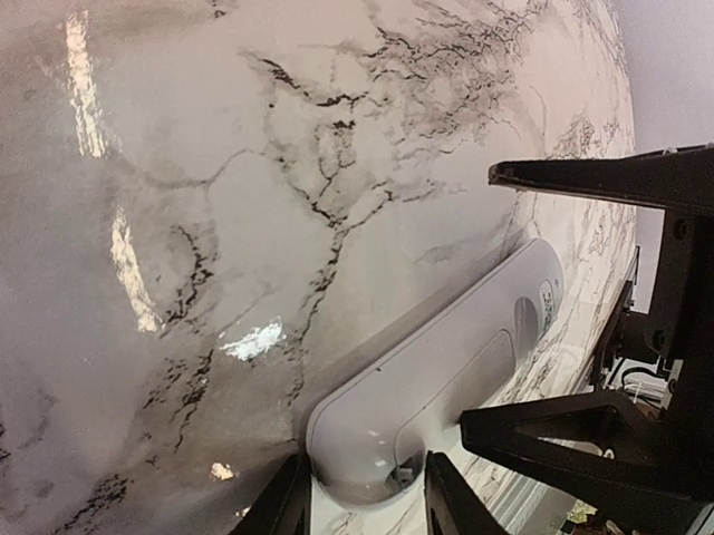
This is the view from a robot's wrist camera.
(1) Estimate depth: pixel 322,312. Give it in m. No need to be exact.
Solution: 0.09 meters
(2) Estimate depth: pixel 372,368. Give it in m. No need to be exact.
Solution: 0.10 meters
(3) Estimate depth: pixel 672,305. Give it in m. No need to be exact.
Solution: 0.10 meters
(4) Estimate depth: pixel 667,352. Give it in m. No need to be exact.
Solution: 0.10 meters
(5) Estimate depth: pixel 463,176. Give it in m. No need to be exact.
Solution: 0.13 meters
